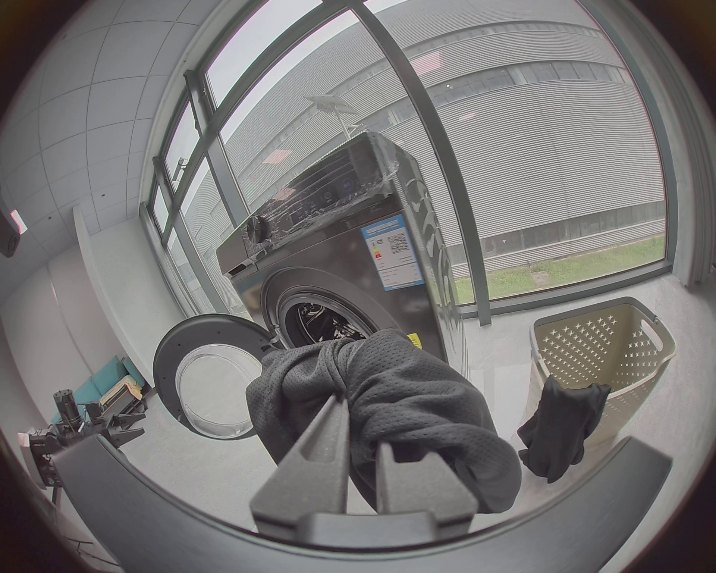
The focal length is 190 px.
Question: Compute the depth of the point at 222,181 in camera coordinates.
A) 764 centimeters
B) 419 centimeters
C) 229 centimeters
D) 126 centimeters
Answer: D)

Question: Tell me the distance from the camera to the point at 272,415.
A) 8 centimeters
B) 17 centimeters
Answer: A)

Question: Depth comparison between the point at 393,136 and the point at 299,311: which is farther?
A) the point at 393,136
B) the point at 299,311
Answer: A)

Question: Can you tell me which is farther away, the point at 268,166 or the point at 204,414?
A) the point at 268,166
B) the point at 204,414
Answer: A)

Question: The point at 209,271 — depth?
A) 217 centimeters
B) 795 centimeters
C) 415 centimeters
Answer: A)

